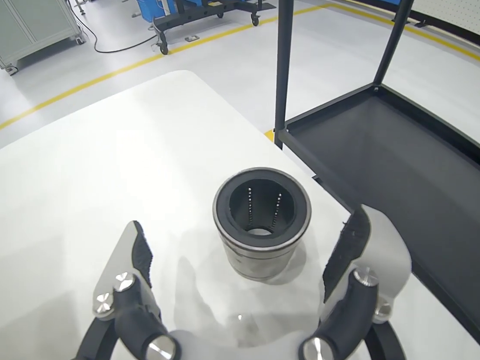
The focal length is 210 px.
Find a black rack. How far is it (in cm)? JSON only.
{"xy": [411, 157], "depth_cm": 45.3}
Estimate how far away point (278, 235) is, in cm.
9.6
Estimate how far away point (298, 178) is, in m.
0.194
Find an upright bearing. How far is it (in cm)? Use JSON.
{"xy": [262, 244], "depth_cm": 9.4}
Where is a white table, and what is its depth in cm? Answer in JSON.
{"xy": [107, 164], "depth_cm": 22.1}
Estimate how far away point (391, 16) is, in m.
1.724
